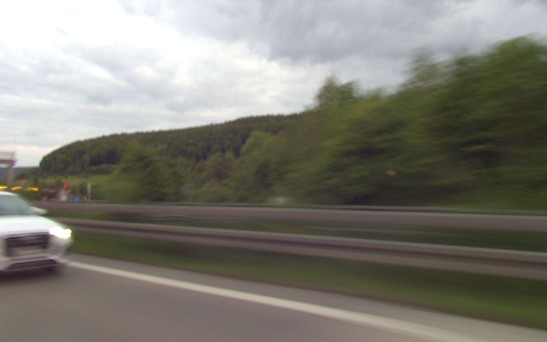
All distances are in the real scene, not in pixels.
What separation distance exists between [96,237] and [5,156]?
56.4m

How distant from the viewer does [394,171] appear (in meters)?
37.3

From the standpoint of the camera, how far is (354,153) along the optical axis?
45.0 meters

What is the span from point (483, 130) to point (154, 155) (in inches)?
1724

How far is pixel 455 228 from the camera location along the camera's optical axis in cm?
836

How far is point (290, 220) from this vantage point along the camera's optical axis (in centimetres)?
971

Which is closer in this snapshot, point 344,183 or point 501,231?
point 501,231

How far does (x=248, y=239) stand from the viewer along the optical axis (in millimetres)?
8154

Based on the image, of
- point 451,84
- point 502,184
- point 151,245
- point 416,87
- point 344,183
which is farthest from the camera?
point 451,84

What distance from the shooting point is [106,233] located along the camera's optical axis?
1161 centimetres

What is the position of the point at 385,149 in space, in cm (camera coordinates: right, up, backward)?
(945, 177, -4059)

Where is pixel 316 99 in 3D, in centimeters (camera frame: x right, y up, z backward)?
(665, 1109, -7528)

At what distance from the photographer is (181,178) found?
74.4 m

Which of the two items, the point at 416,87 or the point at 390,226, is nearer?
the point at 390,226

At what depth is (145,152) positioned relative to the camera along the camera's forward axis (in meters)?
64.3

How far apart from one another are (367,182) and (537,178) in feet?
38.6

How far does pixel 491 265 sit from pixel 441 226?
248cm

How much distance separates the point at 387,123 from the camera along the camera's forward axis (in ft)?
132

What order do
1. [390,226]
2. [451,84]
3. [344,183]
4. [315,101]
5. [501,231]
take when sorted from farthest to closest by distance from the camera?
[315,101] → [451,84] → [344,183] → [390,226] → [501,231]

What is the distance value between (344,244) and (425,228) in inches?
103

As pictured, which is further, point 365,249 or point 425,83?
point 425,83

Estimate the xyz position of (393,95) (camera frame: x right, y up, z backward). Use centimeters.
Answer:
(1134, 701, -4588)

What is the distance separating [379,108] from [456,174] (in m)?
9.06
